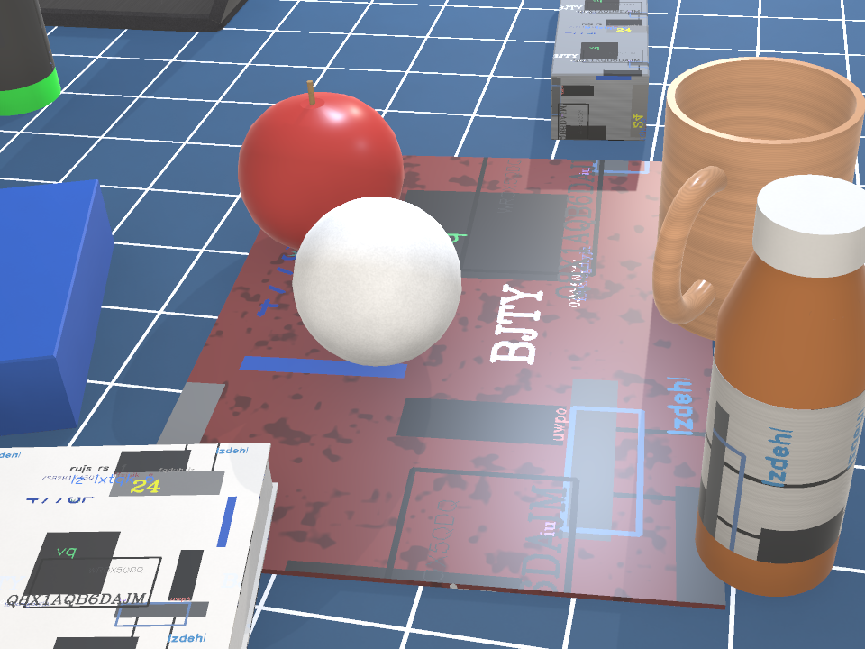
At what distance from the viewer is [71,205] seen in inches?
20.63

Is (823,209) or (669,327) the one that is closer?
(823,209)

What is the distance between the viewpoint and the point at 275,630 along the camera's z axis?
37.7 centimetres

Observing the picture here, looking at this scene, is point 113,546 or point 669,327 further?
point 669,327

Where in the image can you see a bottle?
[787, 392]

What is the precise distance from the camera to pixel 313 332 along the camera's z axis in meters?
0.456

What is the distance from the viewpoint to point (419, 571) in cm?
39.1

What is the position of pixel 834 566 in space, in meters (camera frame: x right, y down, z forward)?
(0.127, 0.077, 0.385)

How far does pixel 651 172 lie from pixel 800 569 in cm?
26.2

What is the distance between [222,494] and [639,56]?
0.333m

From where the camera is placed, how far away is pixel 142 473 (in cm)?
40.5

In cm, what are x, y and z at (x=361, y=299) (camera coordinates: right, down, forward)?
(-2.5, -0.9, 43.5)

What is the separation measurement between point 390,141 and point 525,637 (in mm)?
234

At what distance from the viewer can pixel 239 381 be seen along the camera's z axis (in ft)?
1.553

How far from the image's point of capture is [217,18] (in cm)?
74.6

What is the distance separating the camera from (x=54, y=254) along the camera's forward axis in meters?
0.493

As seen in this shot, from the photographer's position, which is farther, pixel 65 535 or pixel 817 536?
pixel 65 535

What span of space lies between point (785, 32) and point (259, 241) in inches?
13.73
